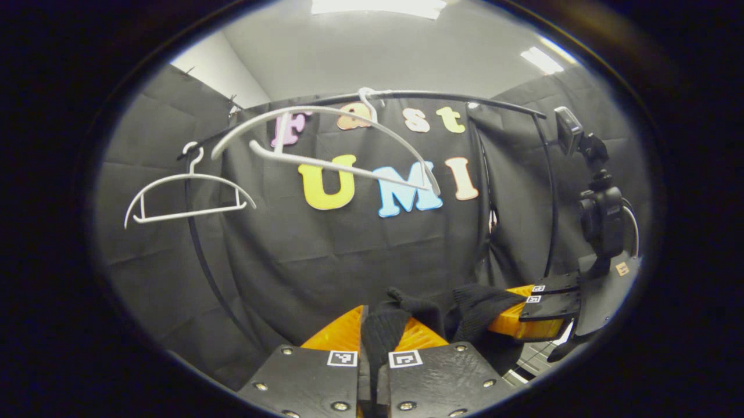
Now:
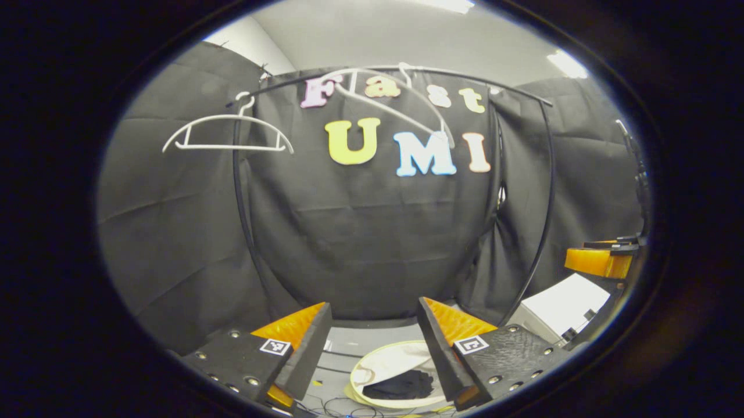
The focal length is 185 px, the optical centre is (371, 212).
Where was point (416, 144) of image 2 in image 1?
[397, 180]
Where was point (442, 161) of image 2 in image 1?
[426, 195]
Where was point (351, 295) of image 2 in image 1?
hidden
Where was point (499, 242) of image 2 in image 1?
[496, 266]
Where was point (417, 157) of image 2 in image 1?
[399, 194]
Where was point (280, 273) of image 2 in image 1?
[271, 323]
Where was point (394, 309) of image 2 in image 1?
hidden
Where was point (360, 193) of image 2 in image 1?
[341, 239]
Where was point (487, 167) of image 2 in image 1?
[474, 193]
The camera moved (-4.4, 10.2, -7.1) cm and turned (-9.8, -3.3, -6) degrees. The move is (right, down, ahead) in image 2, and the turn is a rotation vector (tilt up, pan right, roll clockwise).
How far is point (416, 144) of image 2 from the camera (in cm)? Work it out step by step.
Same point in image 1: (397, 180)
Lens distortion: too large to triangulate
Depth ≈ 105.7 cm
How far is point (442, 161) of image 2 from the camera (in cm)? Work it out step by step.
Same point in image 1: (426, 195)
Lens distortion: too large to triangulate
Depth ≈ 106.7 cm
